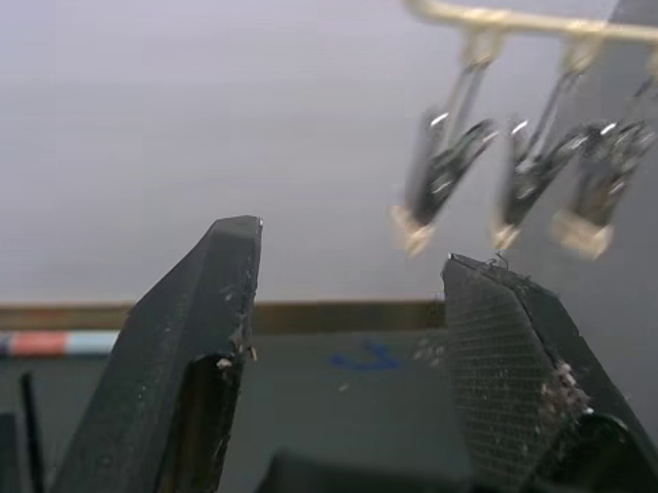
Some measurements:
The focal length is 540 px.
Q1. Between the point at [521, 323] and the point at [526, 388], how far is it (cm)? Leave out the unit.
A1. 1.0

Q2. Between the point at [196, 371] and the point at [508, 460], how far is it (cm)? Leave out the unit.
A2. 4.2

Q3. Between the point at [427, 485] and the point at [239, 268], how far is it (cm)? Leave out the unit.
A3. 4.0

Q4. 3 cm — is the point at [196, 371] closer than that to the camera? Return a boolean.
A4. false

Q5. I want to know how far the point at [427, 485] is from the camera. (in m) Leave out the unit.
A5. 0.050

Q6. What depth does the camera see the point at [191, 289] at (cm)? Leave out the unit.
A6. 7.2

